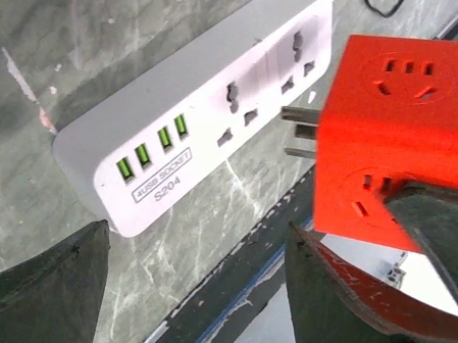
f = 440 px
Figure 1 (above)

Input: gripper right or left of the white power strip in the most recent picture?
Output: right
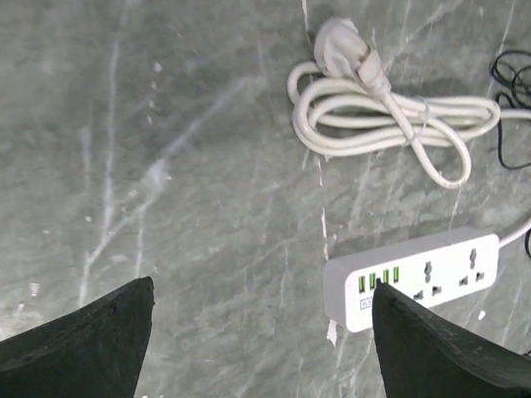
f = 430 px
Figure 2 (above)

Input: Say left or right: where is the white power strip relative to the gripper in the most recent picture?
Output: right
